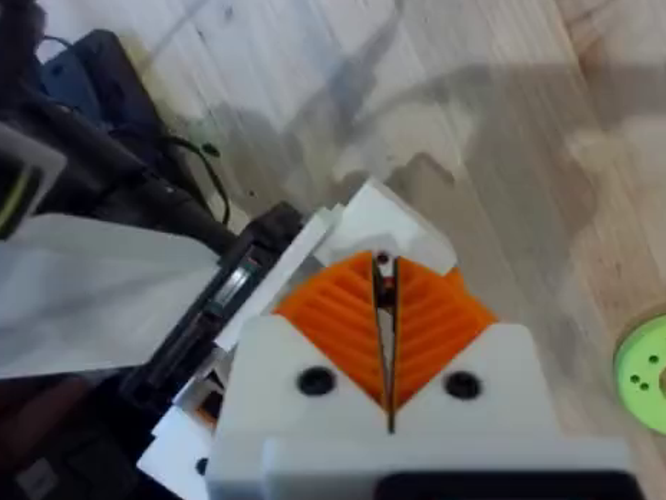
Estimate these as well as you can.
(1) Estimate depth: the point at (553, 105). (in meters)
Solution: About 0.335 metres
(2) Report the depth value at the point at (592, 78). (in meters)
Solution: About 0.324 metres
(3) Next: depth of the point at (385, 78) minus depth of the point at (405, 216). (in meters)
Solution: About 0.138 metres
